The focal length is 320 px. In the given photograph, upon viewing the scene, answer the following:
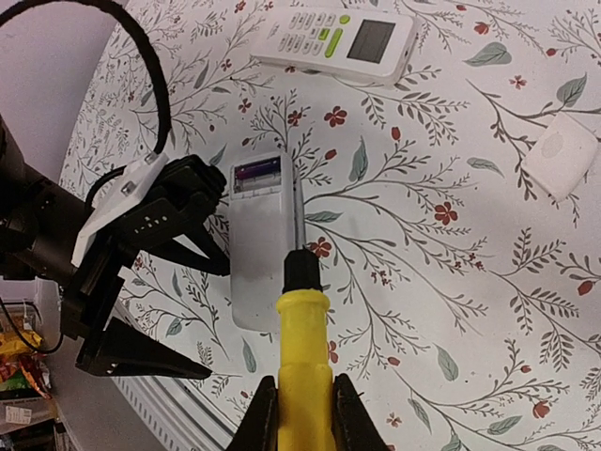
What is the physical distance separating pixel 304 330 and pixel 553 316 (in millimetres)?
156

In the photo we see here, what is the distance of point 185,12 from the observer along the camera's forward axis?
34.9 cm

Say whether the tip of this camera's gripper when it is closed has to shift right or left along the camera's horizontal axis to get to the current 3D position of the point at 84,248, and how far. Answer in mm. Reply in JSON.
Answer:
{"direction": "left", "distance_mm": 115}

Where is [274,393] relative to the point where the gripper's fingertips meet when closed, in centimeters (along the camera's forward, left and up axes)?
(-1.2, 0.9, 0.5)

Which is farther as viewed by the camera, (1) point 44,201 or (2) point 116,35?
(2) point 116,35

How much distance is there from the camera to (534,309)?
0.150 metres

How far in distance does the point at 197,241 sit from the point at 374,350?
0.483ft

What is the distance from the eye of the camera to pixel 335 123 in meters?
0.225

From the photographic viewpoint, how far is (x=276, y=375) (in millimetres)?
232

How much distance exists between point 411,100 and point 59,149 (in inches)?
27.08

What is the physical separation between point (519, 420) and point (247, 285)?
214 mm

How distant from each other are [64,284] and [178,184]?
0.372 ft

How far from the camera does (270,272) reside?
22.4 cm

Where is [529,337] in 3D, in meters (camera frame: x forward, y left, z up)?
(0.149, -0.135, -0.067)

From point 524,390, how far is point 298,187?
0.210 meters

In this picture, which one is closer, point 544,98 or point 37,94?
point 544,98

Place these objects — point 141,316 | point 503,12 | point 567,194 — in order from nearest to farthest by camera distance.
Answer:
point 567,194 < point 503,12 < point 141,316

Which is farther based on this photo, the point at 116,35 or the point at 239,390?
the point at 116,35

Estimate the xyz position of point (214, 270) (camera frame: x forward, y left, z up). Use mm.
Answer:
(250, 70, -37)

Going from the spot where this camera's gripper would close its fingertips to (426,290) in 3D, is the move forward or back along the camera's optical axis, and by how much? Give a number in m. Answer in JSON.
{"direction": "forward", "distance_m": 0.091}

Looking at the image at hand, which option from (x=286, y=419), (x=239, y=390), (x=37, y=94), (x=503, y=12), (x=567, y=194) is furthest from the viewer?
(x=37, y=94)

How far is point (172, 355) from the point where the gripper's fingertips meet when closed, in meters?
0.107

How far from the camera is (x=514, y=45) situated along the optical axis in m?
0.161

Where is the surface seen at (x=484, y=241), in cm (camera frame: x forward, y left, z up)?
(17.0, -10.8, -1.1)

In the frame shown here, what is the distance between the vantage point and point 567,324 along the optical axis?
0.451 ft

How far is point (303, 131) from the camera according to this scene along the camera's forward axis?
238 millimetres

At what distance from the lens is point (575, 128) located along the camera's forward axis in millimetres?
138
